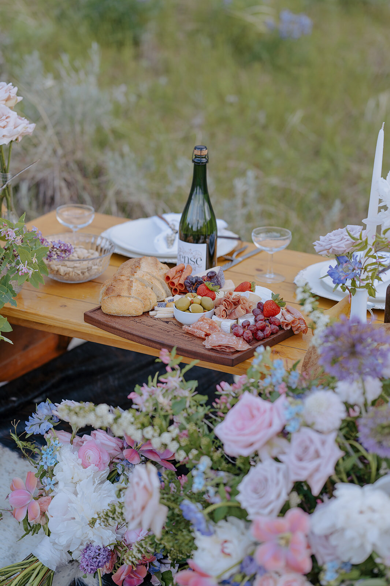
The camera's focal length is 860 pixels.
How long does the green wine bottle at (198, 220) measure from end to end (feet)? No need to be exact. roughly 1 foot
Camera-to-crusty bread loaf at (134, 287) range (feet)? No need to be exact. roughly 6 feet
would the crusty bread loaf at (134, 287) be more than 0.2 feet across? yes
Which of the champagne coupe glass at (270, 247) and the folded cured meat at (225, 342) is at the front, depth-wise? the folded cured meat
